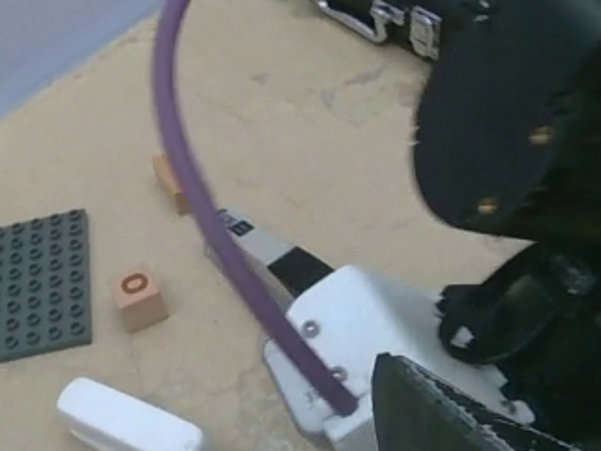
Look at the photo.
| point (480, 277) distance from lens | 51 cm. |
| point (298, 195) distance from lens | 57 cm. |
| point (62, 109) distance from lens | 68 cm. |
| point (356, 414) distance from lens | 22 cm. |
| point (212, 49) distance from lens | 72 cm. |
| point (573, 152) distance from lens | 18 cm. |
